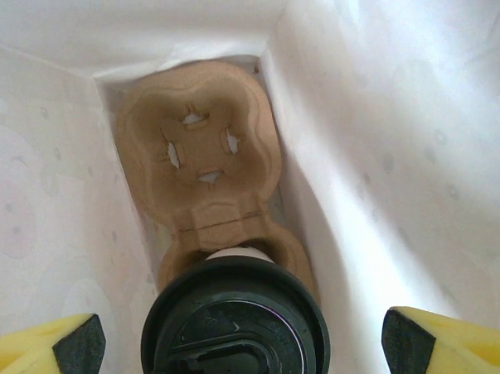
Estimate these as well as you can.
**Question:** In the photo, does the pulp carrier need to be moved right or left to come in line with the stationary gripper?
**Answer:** Right

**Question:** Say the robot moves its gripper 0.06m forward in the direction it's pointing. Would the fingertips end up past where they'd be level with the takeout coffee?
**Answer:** Yes

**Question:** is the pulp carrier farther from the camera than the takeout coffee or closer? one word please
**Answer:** Farther

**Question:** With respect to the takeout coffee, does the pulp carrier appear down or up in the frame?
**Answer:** Up

